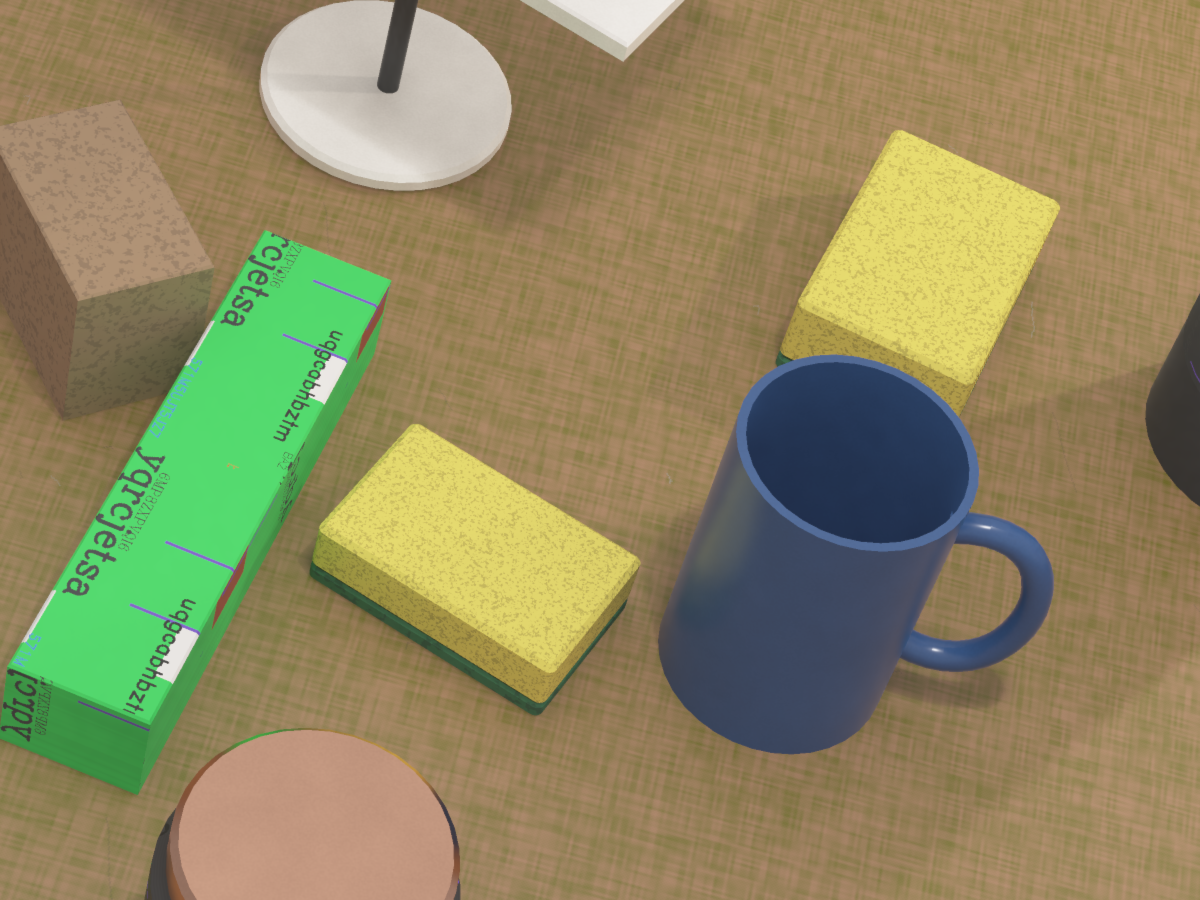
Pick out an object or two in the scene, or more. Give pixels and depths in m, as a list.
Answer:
- box [193, 515]: 1.009 m
- sponge [923, 268]: 1.145 m

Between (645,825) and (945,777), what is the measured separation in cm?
10.2

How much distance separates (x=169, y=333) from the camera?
1.061 meters

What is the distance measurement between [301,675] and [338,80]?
0.830 ft

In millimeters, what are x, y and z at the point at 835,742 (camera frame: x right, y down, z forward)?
(74, 92, 1052)

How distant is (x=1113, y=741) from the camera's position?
1077mm

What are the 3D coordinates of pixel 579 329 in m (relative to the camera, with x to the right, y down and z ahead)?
(-0.007, -0.041, 1.142)

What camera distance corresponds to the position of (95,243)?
3.414 ft

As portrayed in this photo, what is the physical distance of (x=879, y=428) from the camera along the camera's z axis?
3.376 ft

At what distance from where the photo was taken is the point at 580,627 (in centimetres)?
102.9

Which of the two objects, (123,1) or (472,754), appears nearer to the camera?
(472,754)

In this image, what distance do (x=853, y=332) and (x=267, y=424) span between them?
210 millimetres

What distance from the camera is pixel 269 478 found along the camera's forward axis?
1024 mm

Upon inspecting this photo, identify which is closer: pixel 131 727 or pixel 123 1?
pixel 131 727

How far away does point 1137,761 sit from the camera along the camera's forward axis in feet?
3.524

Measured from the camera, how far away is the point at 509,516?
1.050 meters

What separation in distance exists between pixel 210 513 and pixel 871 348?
244 millimetres

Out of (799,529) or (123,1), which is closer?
(799,529)
